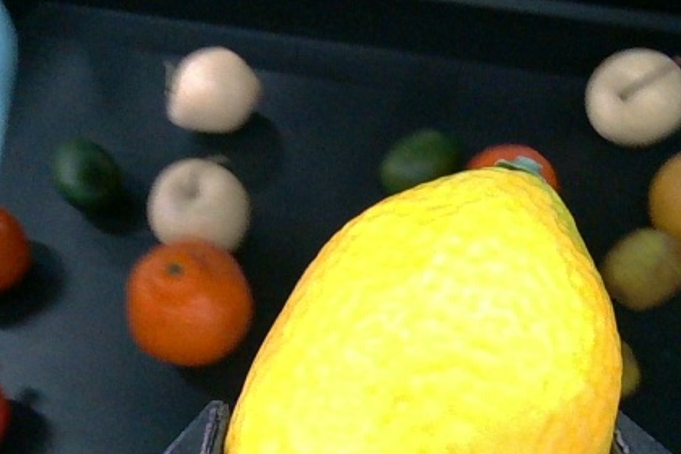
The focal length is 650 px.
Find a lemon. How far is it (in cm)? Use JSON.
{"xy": [422, 402], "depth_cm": 7.7}
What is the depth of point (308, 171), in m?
0.623
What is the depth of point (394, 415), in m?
0.077
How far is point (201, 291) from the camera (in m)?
0.462
